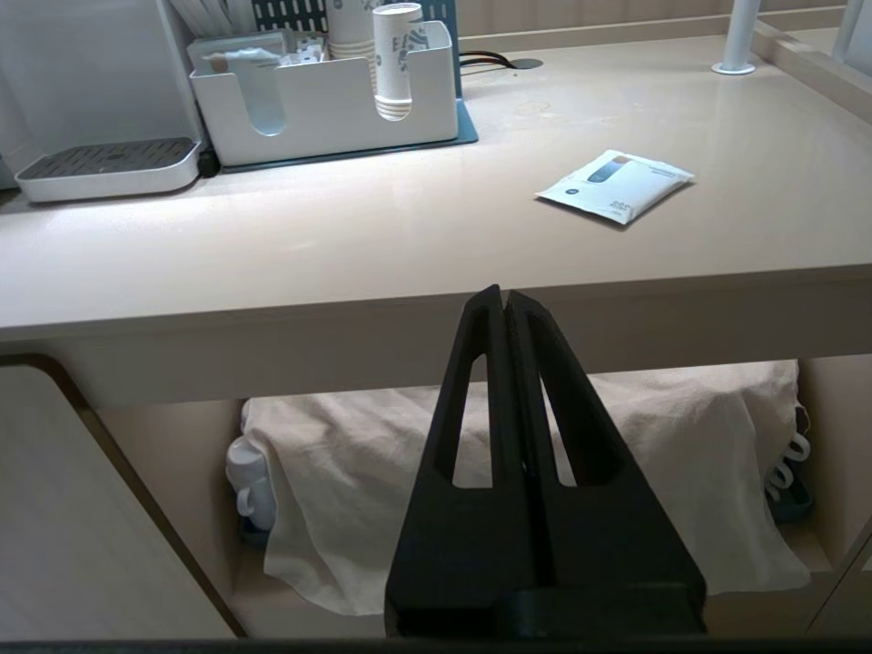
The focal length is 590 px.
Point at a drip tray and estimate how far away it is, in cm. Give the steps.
Pixel: (139, 166)
Edge pixels: (16, 177), (196, 162)
Size in pixels = sqrt((196 - 16)^2 + (177 - 162)^2) = 181 px
Actual size: about 18.9 cm
Distance = focal length * actual size / size in pixels = 590 * 18.9 / 181 = 61.6 cm
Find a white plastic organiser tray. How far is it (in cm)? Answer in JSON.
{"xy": [332, 121], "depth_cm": 65.4}
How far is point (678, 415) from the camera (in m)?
0.730
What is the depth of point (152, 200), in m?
0.628
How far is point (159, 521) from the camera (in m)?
0.641
